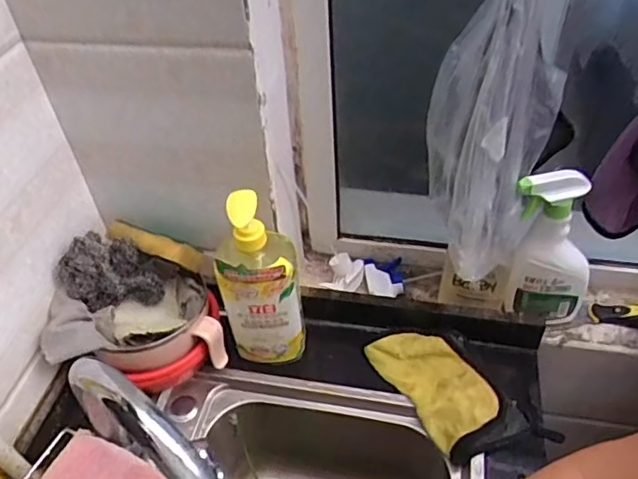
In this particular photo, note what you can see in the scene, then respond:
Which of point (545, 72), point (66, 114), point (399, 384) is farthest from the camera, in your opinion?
point (399, 384)

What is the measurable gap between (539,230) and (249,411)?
43.5cm

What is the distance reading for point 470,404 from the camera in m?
0.683

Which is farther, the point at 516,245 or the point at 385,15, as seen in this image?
the point at 385,15

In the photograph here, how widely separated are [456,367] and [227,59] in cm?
47.3

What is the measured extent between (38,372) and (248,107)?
40.6 cm

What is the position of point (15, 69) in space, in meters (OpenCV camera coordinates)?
(-0.317, -0.178, 0.578)

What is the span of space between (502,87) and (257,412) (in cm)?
49.5

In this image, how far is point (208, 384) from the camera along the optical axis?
737mm

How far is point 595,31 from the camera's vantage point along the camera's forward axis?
3.559 ft

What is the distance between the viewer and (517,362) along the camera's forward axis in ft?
2.451

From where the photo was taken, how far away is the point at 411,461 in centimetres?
71.1

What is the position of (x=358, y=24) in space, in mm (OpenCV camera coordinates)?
(57, -308, 793)

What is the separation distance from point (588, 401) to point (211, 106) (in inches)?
26.16

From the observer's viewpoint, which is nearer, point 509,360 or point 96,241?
point 96,241

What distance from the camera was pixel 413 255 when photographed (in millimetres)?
845

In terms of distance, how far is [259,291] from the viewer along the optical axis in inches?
25.40

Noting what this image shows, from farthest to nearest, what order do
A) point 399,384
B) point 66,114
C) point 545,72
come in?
1. point 399,384
2. point 66,114
3. point 545,72

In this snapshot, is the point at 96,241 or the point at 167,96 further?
the point at 96,241

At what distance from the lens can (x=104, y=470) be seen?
475mm

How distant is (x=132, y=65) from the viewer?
0.583 metres

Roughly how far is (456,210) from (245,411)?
1.235ft

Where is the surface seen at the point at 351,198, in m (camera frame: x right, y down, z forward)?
(0.059, -0.073, 0.993)
